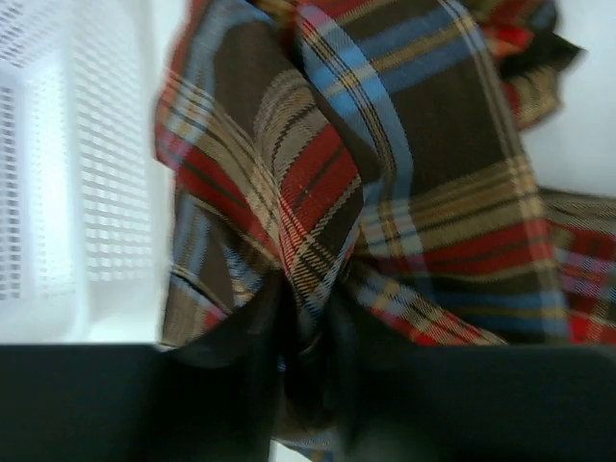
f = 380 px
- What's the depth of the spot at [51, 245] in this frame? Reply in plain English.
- The range from the camera to the spot at [51, 245] is 420 mm.
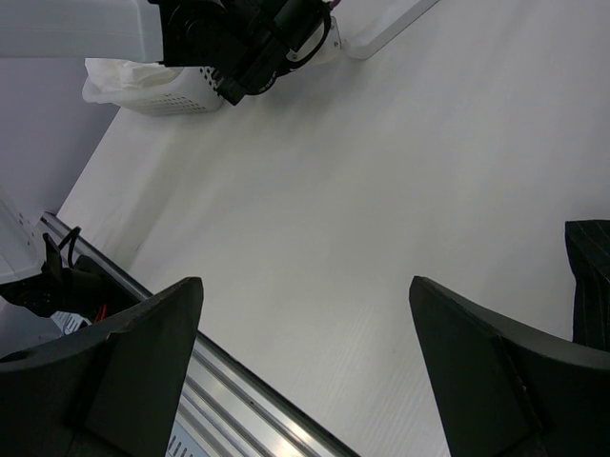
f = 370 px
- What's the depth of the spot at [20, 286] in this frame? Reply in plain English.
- The range from the camera to the spot at [20, 286] is 460 mm.
